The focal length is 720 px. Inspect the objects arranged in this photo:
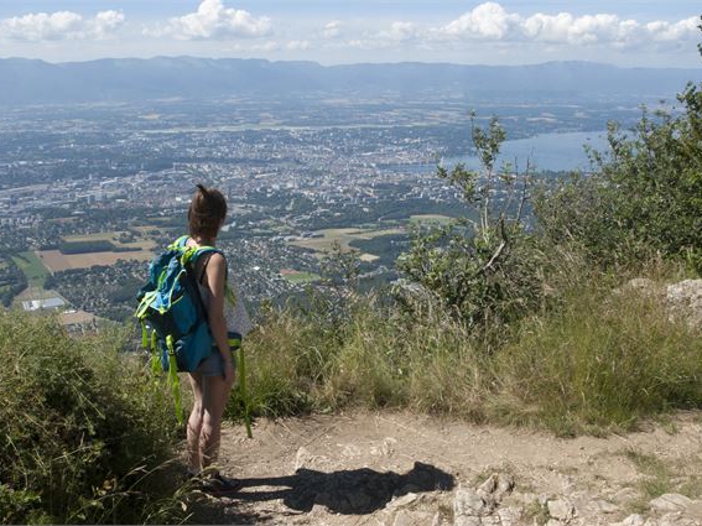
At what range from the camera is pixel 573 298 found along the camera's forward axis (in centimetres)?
506

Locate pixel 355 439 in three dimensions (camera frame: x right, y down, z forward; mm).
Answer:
(29, 1060, 4341)

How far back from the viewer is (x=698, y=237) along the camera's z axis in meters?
7.72

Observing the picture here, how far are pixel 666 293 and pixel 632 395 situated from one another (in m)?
1.23

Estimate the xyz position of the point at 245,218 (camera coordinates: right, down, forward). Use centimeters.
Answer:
(-327, -139, 2246)

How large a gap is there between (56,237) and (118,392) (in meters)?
21.3

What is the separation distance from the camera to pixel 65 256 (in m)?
20.3

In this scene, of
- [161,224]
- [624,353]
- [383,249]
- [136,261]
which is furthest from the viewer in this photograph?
[161,224]

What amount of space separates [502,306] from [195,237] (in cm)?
261

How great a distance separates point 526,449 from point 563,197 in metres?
5.08

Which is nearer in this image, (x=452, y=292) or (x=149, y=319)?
(x=149, y=319)

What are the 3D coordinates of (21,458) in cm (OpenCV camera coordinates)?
(-128, 76, 279)

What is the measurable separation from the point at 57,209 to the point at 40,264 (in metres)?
9.19

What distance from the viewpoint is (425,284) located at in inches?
216

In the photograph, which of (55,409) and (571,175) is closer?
(55,409)

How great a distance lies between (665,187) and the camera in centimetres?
838

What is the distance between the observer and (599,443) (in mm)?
4050

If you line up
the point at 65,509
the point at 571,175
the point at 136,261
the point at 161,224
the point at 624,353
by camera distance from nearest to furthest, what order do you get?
the point at 65,509 < the point at 624,353 < the point at 571,175 < the point at 136,261 < the point at 161,224

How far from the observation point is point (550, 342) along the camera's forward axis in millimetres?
4607

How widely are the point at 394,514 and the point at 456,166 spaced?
340 centimetres

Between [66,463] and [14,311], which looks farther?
[14,311]

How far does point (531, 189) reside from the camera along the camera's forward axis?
853cm

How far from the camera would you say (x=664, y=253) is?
7299 mm
